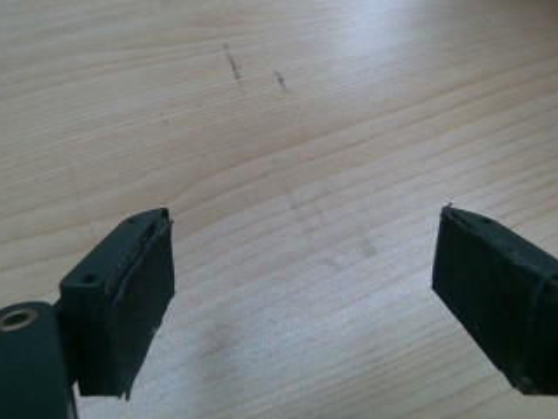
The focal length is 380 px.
Query: the depth at pixel (487, 247)?
Result: It's 8.0 cm away.
Query: the depth at pixel (81, 234)?
Result: It's 15.5 cm away.
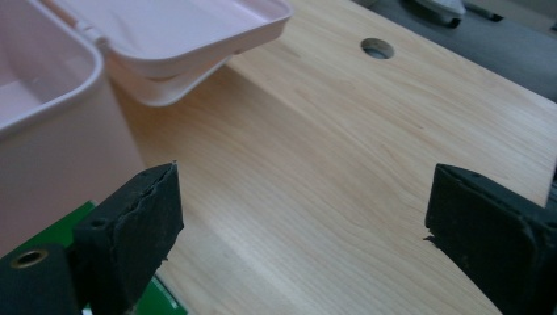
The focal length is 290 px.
Query: the depth at pixel (439, 82)?
Result: It's 37.7 cm away.
Query: the depth at pixel (229, 121)?
Result: It's 30.0 cm away.
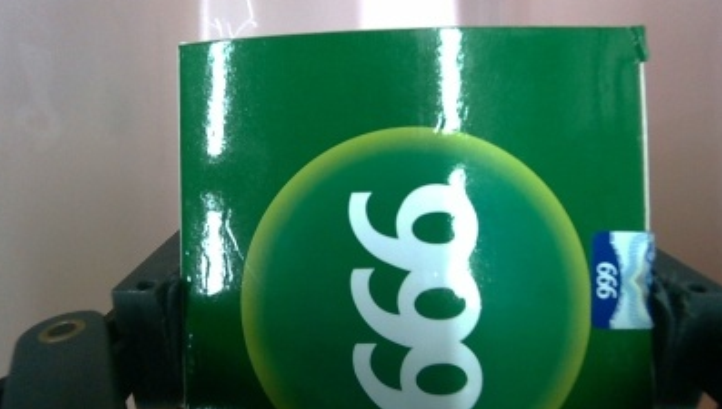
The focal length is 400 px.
Query: the depth at pixel (4, 28)?
Result: It's 18.7 cm away.
Query: the depth at pixel (48, 199)?
Result: It's 18.7 cm away.
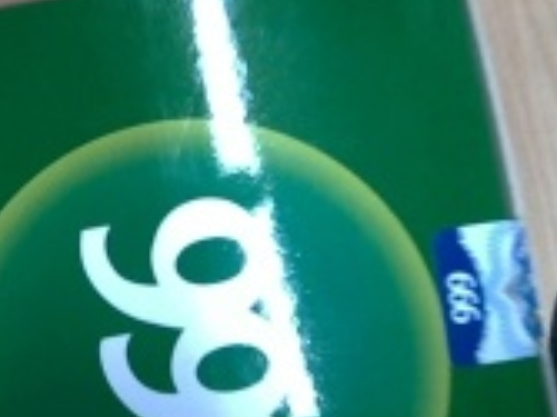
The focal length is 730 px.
Query: the depth at pixel (28, 258)?
Result: It's 7.7 cm away.
Query: the depth at pixel (378, 148)?
Result: It's 8.5 cm away.
